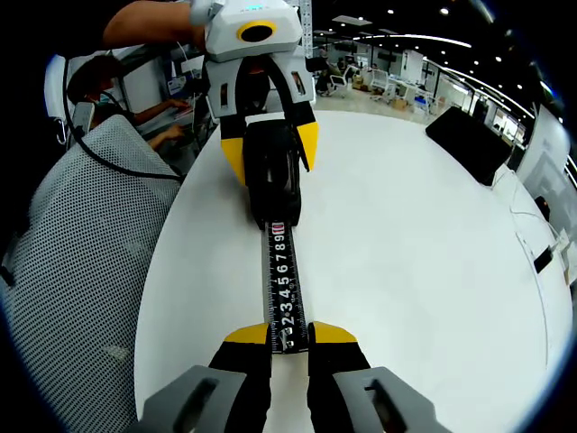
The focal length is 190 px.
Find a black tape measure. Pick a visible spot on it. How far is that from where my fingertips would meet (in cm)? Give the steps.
Where the fingertips would meet: at (296, 316), depth ≈ 12.5 cm
Black tape measure: at (287, 320), depth ≈ 11.6 cm
Ahead = object depth − fingertip depth = 11.6 − 12.5 = -0.9 cm
Right of the fingertips ≈ -0.6 cm
Down from the fingertips ≈ -0.1 cm
Total distance = √(ahead² + right² + down²) = √((-0.9)² + (-0.6)² + (-0.1)²) = 1.1 cm
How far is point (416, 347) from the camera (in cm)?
10.5
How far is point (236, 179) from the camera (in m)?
0.235
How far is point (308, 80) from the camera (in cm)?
13.4
